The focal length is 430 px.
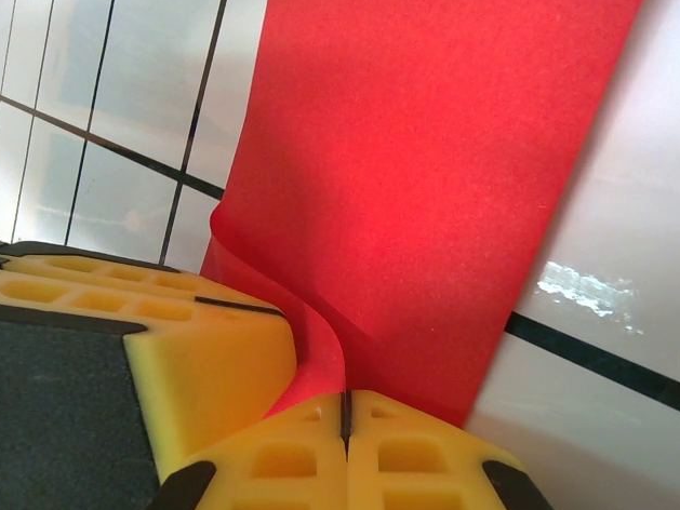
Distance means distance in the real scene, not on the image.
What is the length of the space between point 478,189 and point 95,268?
0.300 ft

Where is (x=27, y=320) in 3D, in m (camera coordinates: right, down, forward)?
(-0.049, 0.010, 0.065)

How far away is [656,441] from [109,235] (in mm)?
200

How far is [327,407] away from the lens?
81 millimetres

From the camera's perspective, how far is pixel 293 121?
4.50 inches

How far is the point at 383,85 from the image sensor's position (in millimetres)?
96

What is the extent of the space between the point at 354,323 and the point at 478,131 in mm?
48

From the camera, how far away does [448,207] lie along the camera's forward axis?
0.085 m

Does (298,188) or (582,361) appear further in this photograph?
(298,188)

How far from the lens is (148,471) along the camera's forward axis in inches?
2.86

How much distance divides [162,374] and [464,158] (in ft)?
0.222

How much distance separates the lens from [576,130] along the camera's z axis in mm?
71

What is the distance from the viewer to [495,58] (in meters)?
0.080

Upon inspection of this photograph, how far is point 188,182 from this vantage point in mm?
150

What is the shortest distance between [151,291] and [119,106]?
0.440ft

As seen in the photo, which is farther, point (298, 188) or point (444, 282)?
point (298, 188)

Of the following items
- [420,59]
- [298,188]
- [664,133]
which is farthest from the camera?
[298,188]

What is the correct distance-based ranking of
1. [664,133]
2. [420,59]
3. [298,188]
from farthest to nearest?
[298,188] → [420,59] → [664,133]

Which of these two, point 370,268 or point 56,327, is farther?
point 370,268

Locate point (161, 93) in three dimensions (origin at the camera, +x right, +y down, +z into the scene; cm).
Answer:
(-7.0, -6.4, 16.7)

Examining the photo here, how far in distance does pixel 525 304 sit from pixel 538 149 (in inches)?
1.08

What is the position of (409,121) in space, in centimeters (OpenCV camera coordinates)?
(1.5, -2.9, 9.2)

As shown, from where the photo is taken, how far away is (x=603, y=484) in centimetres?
6.6
